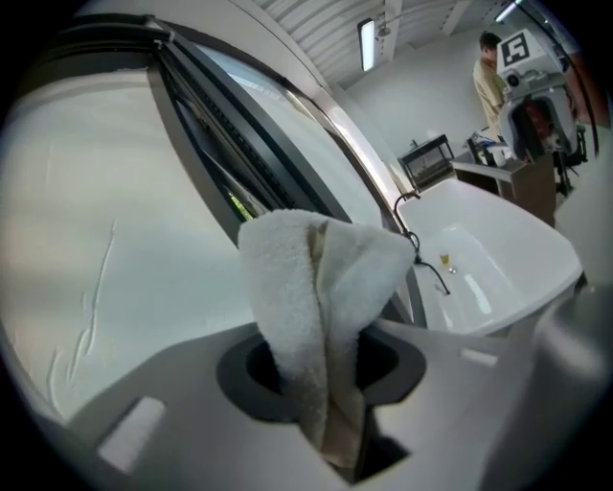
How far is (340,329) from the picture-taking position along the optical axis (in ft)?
0.24

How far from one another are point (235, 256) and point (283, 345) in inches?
6.64

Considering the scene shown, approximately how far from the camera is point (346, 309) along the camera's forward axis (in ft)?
0.25

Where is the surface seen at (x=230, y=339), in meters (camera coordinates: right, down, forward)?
(-0.042, 0.050, 0.062)

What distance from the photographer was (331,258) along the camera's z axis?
8.5 centimetres

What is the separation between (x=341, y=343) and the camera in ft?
0.24

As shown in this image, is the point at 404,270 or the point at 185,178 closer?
the point at 404,270

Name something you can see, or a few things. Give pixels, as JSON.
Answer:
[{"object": "desk", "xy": [484, 171]}, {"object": "slatted ceiling", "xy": [325, 24]}, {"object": "person", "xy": [492, 82]}, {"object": "strip light", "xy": [369, 42]}]

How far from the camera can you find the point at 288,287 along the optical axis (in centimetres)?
7.2

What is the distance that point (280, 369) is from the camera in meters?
0.07

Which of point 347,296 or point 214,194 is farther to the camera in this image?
point 214,194

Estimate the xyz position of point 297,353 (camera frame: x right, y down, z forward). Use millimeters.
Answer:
(-7, 58, 66)

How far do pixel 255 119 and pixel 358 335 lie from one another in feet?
0.72

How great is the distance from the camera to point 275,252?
75mm

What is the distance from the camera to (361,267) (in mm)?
82

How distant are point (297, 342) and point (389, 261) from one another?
2.68 inches

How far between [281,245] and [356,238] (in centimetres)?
4.6
